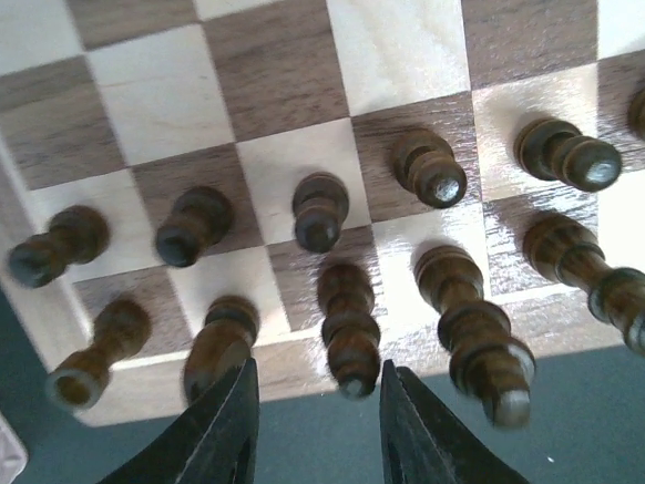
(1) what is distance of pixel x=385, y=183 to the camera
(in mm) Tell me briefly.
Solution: Pixel x=385, y=183 lies at roughly 117 millimetres from the camera.
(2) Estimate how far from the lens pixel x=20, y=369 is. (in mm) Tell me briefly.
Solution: The estimated depth of pixel x=20, y=369 from the camera is 173 millimetres.
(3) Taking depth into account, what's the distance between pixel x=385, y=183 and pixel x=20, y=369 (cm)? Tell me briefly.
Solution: Pixel x=385, y=183 and pixel x=20, y=369 sit about 16.4 centimetres from each other.
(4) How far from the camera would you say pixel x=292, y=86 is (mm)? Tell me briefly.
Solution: Pixel x=292, y=86 appears at a camera distance of 108 millimetres.
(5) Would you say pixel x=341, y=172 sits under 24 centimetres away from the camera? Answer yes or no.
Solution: yes
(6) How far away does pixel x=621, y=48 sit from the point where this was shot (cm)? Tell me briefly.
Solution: Relative to the camera, pixel x=621, y=48 sits at a depth of 10.3 centimetres.
